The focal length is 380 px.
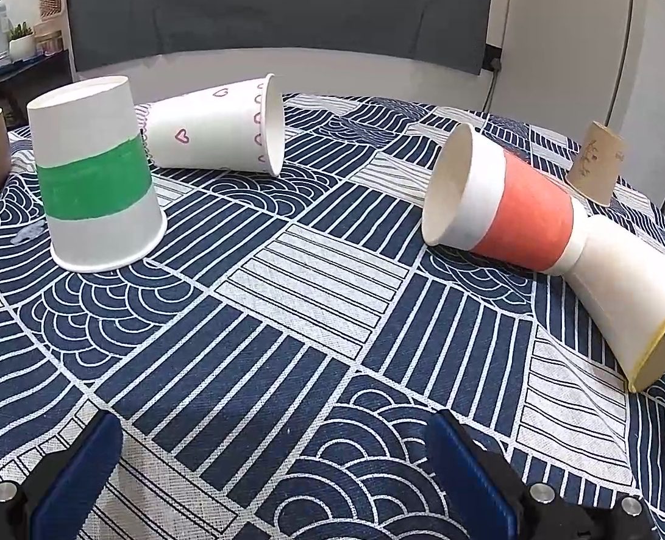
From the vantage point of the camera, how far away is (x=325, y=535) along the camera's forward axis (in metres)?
0.095

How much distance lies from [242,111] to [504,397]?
0.695 feet

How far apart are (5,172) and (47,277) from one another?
0.165 meters

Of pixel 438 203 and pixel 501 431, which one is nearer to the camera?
pixel 501 431

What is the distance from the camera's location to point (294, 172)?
27.3 cm

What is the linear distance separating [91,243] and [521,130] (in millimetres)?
620

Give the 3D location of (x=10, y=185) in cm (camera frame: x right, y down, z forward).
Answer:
(-25.0, -7.7, 21.2)

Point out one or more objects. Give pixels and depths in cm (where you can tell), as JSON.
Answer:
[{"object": "green-banded cup", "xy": [96, 179], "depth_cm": 14.5}, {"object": "round table", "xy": [272, 337], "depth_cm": 15.3}, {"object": "red-banded cup", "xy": [509, 203], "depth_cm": 18.1}, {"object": "heart-print cup", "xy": [217, 131], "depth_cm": 22.0}, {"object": "yellow-rimmed cup", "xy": [632, 283]}]

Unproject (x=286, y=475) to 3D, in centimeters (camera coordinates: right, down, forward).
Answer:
(-1.3, 6.7, 10.9)

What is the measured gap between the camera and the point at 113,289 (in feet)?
0.524

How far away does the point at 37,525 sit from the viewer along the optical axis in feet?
0.143

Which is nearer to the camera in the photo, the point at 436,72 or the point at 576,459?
the point at 576,459

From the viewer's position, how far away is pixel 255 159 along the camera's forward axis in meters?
0.233

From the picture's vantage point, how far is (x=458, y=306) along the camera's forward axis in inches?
7.31

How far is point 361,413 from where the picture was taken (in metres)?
0.132

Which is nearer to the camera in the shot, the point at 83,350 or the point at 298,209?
the point at 83,350

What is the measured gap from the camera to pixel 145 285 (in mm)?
165

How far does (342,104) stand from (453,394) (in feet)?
1.299
